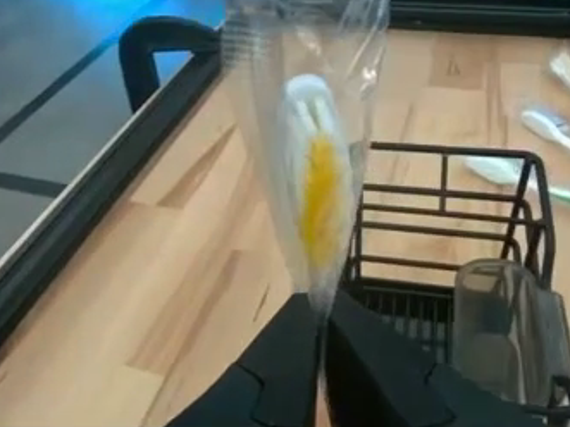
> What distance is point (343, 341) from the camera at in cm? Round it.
9
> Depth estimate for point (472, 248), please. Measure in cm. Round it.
32
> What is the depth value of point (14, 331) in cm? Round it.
30
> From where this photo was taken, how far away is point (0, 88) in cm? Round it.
237
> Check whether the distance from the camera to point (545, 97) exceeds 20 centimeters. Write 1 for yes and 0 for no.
1
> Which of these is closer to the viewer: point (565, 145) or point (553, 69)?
point (565, 145)
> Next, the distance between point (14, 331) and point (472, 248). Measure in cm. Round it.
26
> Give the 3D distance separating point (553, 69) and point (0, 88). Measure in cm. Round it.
244
